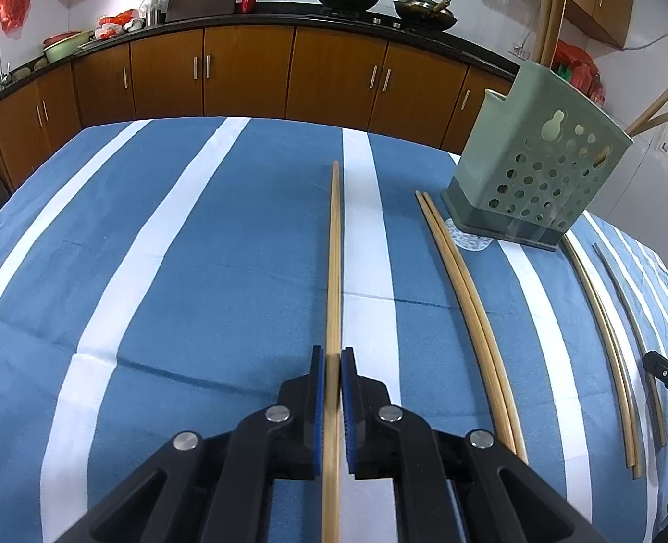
Give an estimate of the distance between pixel <501, 438> and pixel <121, 116>. [centimetres] A rough figure will do.
Answer:
165 centimeters
striped tablecloth visible?
Answer:
yes
Measured from the camera, is the green holder farther than pixel <225, 415>?
Answer:
yes
